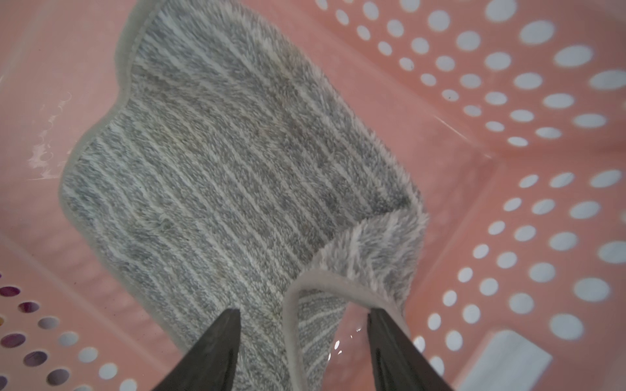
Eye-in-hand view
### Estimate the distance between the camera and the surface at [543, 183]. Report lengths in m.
0.113 m

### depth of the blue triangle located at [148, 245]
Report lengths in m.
No blue triangle in this image

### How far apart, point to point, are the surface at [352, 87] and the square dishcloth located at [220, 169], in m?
0.097 m

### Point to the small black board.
Not in the image

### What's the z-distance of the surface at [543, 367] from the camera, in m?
0.080 m

